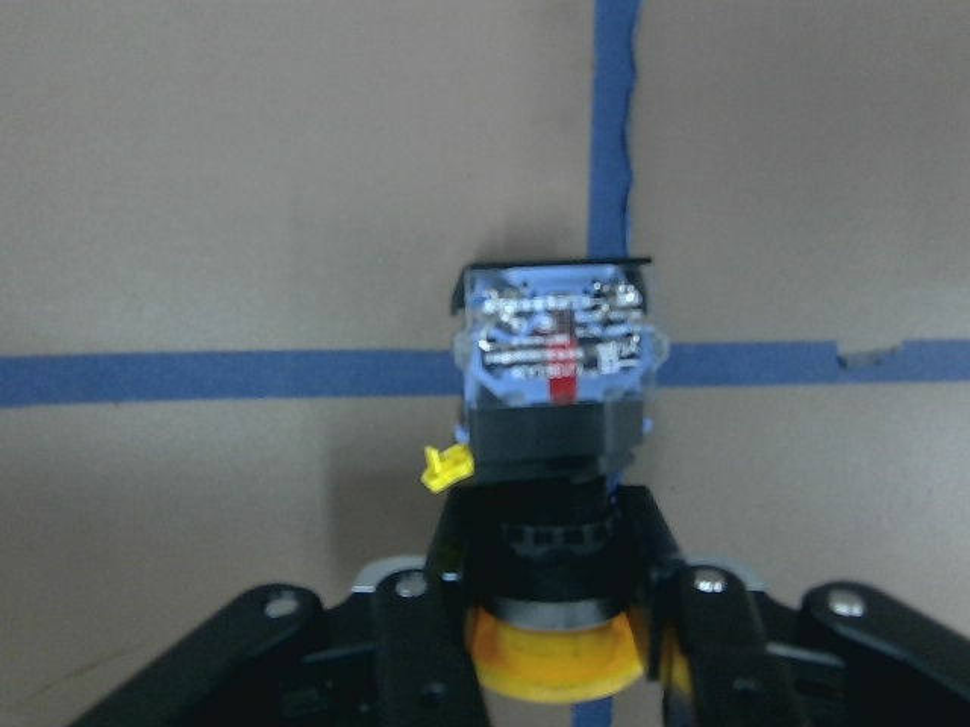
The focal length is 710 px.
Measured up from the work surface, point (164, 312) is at 0.0 cm.
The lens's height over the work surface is 14.7 cm.
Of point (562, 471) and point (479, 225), point (562, 471) is higher.
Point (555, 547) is 2.9 cm above the work surface.
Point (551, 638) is 2.9 cm above the work surface.
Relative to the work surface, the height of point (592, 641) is 3.0 cm.
